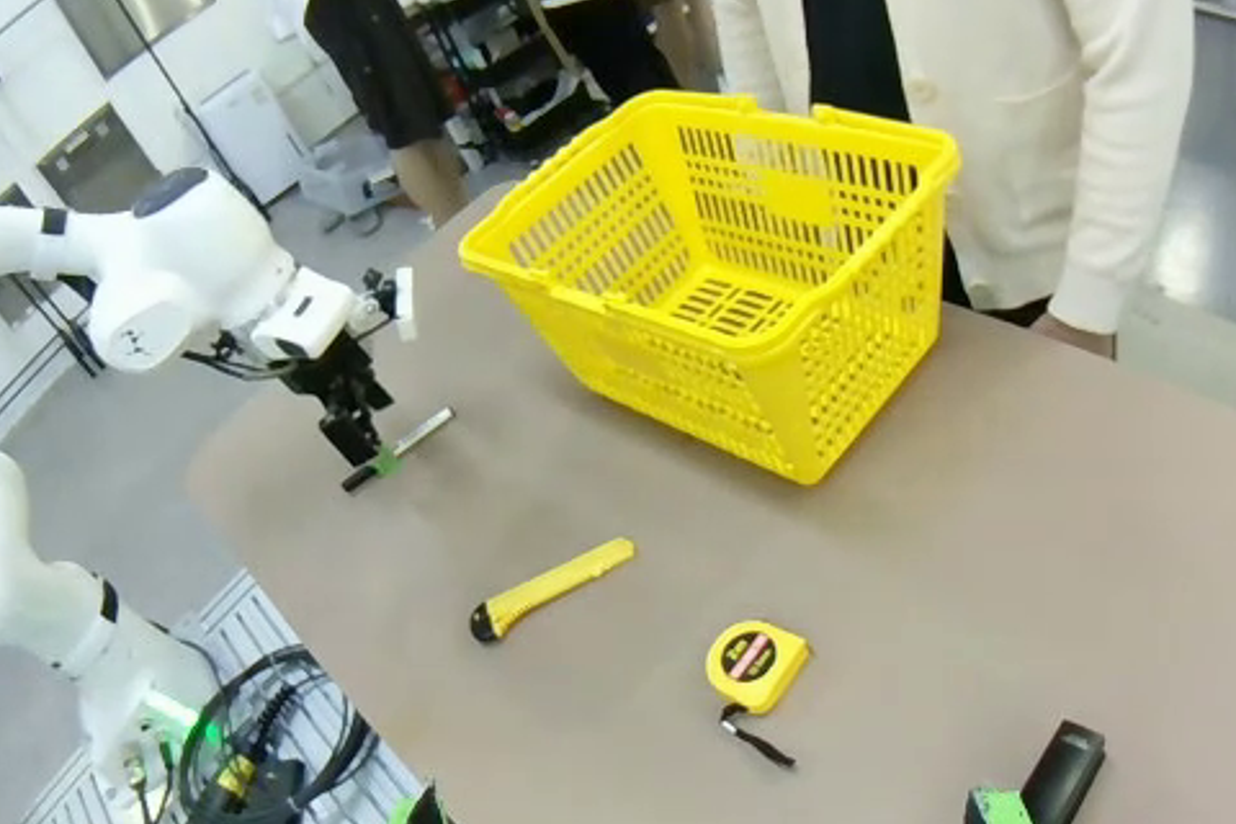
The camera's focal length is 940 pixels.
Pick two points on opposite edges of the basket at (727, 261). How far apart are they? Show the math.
Real size ≈ 27.6 cm
Edge pixels: (644, 413), (777, 118)
Apparent size = sqrt((777 - 644)^2 + (413 - 118)^2) = 324 px
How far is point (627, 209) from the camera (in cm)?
84.7
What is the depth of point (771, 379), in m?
0.595
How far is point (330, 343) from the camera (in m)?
0.746
